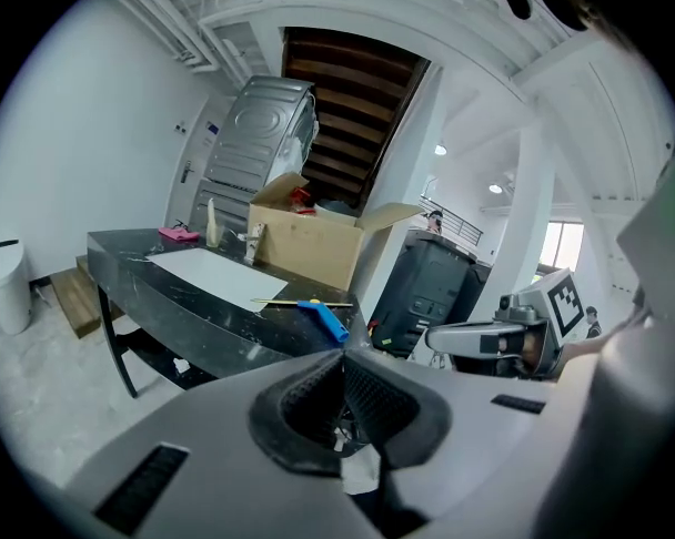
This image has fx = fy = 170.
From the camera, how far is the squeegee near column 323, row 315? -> 0.415 m
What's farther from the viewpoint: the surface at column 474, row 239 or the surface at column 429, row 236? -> The surface at column 474, row 239
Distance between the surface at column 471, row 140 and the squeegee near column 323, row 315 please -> 7.179 m
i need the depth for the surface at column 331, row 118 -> 1.477 m
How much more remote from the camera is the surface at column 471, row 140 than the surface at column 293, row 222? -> 3.165 m
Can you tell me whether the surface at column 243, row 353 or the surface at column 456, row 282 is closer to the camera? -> The surface at column 243, row 353
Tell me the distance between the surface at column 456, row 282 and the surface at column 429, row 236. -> 0.424 m
